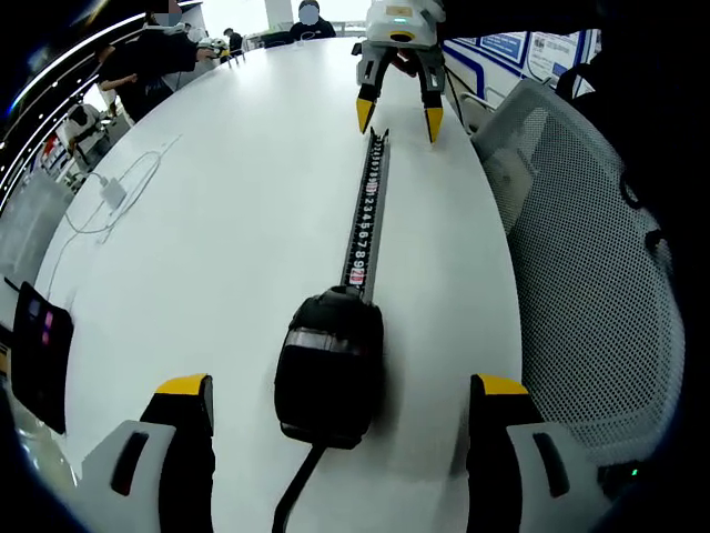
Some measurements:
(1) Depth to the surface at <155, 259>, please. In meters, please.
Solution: Around 0.213 m.
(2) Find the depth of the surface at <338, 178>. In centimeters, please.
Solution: Around 25.6 cm.
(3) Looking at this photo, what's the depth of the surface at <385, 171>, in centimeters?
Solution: Around 25.7 cm.
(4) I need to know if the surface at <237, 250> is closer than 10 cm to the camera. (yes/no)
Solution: No.
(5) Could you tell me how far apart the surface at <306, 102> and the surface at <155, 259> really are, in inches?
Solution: Around 15.1 in.
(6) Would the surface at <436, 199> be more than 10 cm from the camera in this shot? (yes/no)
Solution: Yes.
